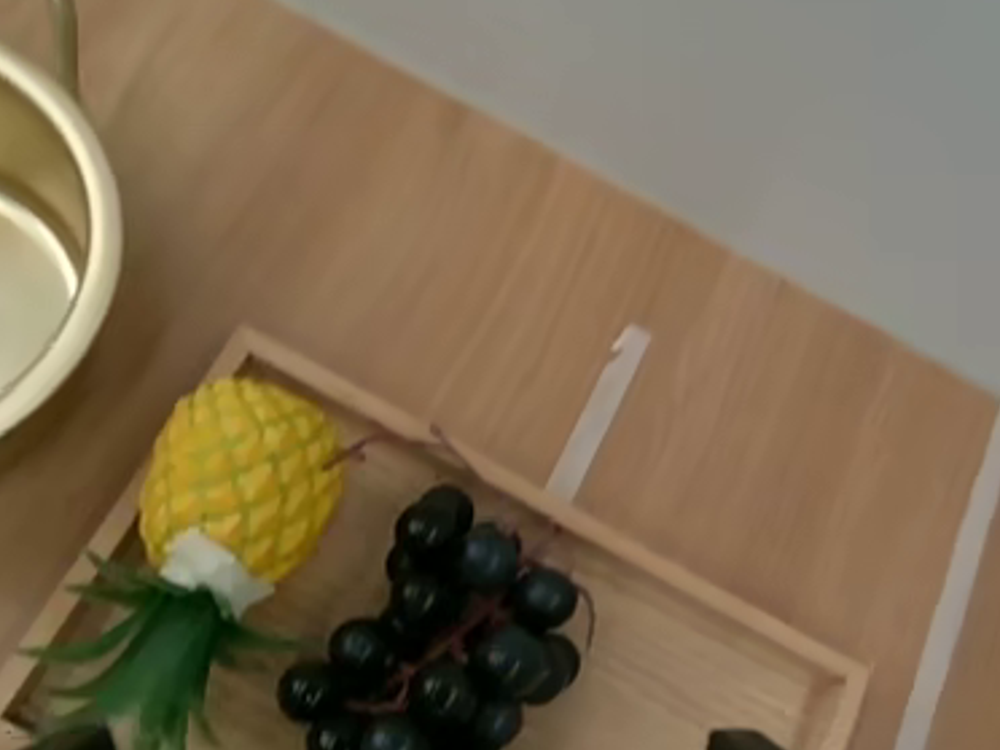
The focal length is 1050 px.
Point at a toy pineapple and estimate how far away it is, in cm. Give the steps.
Pixel: (243, 482)
Endpoints: (122, 720), (306, 401)
Span in the image = √((306 - 122)² + (720 - 401)²) = 368 px
Physical span ≈ 10.9 cm
Distance = focal length × physical span / span in the image = 1050 × 10.9 / 368 = 31.1 cm
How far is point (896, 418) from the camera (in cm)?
44.1
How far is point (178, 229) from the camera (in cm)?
40.0
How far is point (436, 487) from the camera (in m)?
0.357
